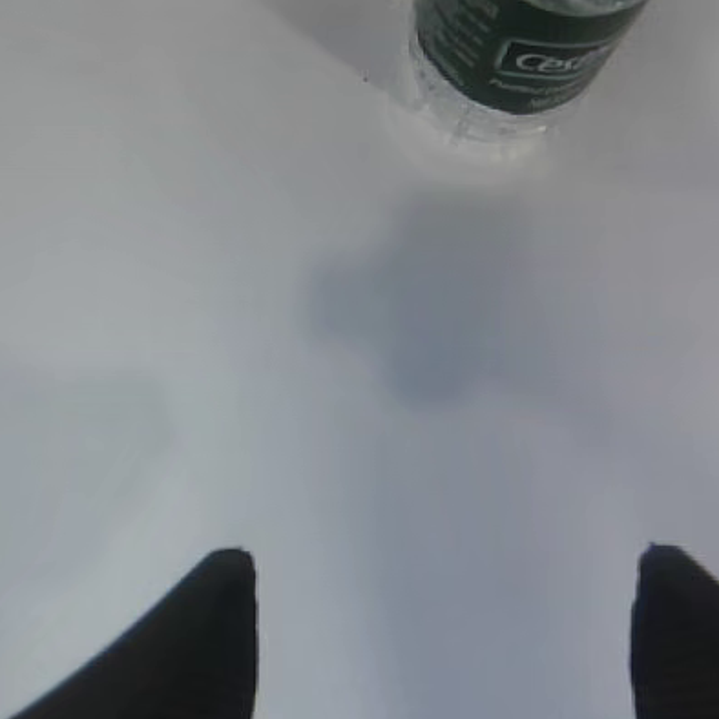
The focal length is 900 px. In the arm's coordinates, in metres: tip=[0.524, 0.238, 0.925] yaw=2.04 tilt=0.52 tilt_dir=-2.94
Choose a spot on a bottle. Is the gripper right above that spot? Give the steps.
Bottle: at (521, 41)
Where the gripper would land: (368, 554)
Offset right in the picture ~ 0.026 m
Offset up in the picture ~ 0.115 m
Picture right, in the arm's axes = (cos(yaw), sin(yaw)) = (cos(2.04), sin(2.04)) = (-0.452, 0.892)
Picture up, in the arm's axes = (-sin(yaw), cos(yaw)) = (-0.892, -0.452)
Move = offset right * picture right + offset up * picture up = 0.026 * (-0.452, 0.892) + 0.115 * (-0.892, -0.452) = (-0.114, -0.029) m
New position = tip + move = (0.524, 0.238) + (-0.114, -0.029) = (0.410, 0.209) m
Distance to move = sqrt((-0.114)**2 + (-0.029)**2) = 0.118 m
Lined up (within 0.02 m)? 0.118 >= 0.02, so no
